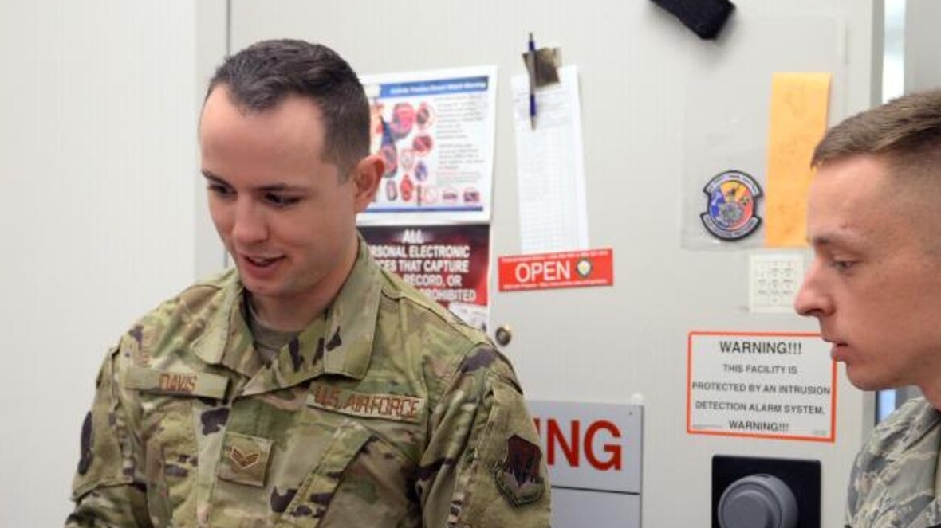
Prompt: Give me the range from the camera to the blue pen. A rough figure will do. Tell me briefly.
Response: Somewhere near 7 feet.

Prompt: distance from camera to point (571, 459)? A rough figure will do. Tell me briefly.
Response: Maybe 7 feet.

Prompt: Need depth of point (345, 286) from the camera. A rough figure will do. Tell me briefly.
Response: Somewhere near 6 feet.

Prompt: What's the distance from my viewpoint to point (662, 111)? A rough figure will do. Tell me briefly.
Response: That's 7 feet.

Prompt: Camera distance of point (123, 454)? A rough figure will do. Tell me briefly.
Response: Roughly 6 feet.

